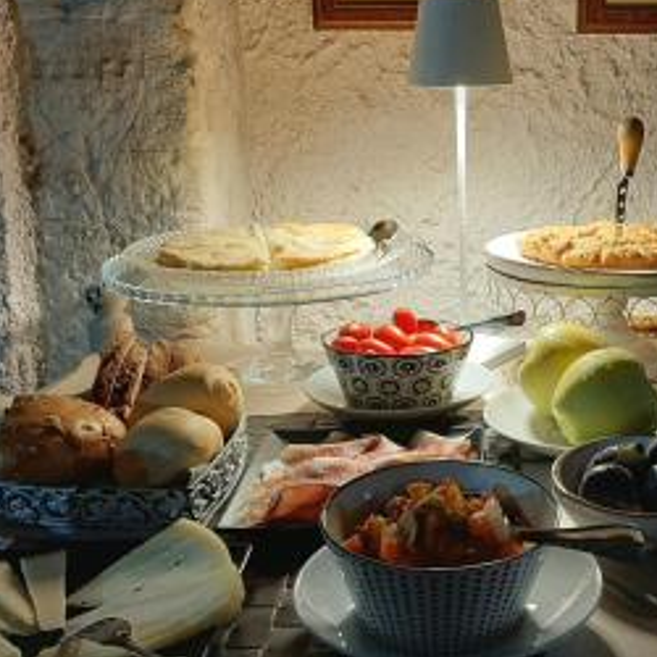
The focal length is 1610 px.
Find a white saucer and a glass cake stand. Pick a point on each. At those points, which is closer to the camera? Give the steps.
White saucer: pixel (534, 632), depth ≈ 107.2 cm
Glass cake stand: pixel (266, 293), depth ≈ 142.0 cm
Depths: 107.2 < 142.0
Closer to the camera: white saucer
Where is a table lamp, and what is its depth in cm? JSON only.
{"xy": [461, 69], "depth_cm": 168.5}
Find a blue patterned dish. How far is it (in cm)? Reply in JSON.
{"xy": [90, 500], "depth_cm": 118.1}
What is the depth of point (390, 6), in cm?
196.7
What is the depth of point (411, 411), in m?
1.402
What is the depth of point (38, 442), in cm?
120.0
